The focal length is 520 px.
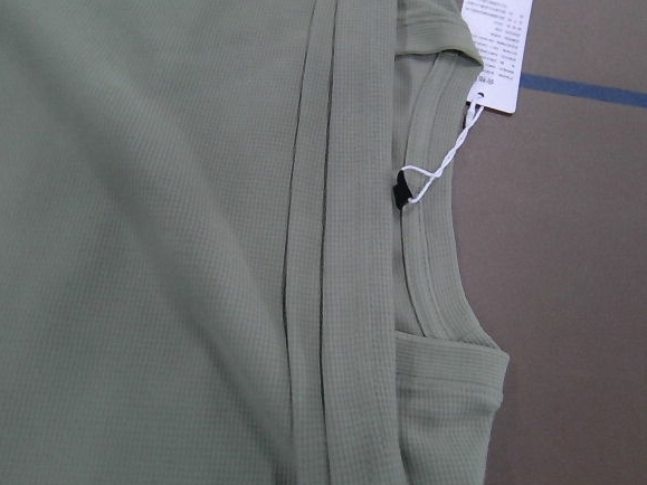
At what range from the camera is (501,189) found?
0.265 m

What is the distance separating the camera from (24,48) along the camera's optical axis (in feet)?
0.848

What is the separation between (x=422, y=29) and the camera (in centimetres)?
28.7

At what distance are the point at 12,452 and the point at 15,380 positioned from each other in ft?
0.089

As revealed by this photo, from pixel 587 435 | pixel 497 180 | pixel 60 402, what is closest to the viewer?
pixel 60 402

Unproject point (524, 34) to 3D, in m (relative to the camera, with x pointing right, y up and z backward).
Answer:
(0.118, 0.122, -0.302)

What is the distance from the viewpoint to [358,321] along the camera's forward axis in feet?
0.735

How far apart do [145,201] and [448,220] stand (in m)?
0.143

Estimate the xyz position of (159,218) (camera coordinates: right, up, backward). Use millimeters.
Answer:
(-74, 11, -234)

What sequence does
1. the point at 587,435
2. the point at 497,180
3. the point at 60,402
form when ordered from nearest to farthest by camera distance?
the point at 60,402 < the point at 587,435 < the point at 497,180

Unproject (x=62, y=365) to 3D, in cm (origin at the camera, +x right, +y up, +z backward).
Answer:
(-10.6, -5.0, -21.1)

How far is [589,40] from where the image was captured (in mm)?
305

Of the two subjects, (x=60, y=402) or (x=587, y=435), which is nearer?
(x=60, y=402)

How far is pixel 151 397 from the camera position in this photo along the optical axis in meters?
0.209

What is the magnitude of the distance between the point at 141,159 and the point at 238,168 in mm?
44

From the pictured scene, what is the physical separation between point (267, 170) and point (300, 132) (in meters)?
0.027

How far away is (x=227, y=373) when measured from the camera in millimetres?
211

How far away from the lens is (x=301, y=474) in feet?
0.677

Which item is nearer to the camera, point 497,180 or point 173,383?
point 173,383

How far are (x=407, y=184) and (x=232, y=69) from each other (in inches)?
4.26

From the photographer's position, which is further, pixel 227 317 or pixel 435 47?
pixel 435 47

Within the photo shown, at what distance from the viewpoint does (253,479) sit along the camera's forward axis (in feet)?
0.674

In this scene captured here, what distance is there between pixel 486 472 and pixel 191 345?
0.445 feet
